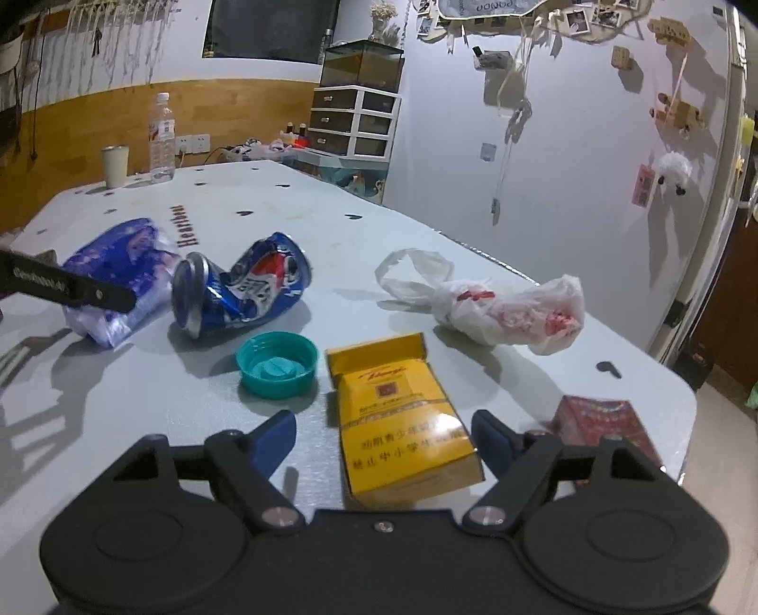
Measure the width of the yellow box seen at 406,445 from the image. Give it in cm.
5.2 centimetres
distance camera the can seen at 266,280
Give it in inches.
9.1 inches
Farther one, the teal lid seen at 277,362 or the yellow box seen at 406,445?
the teal lid
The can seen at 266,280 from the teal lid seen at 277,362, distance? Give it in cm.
5.8 centimetres
